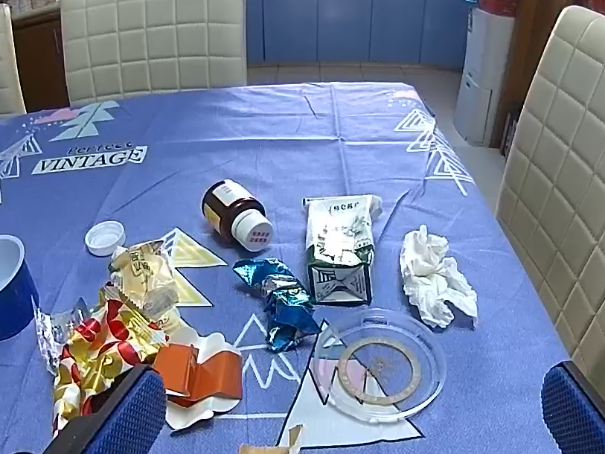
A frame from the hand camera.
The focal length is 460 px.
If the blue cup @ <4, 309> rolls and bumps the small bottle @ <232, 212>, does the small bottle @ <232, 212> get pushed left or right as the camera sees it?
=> right
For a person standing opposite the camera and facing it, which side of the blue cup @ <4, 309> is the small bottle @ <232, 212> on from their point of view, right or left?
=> left
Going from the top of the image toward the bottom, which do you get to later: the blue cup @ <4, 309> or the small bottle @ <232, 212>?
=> the blue cup
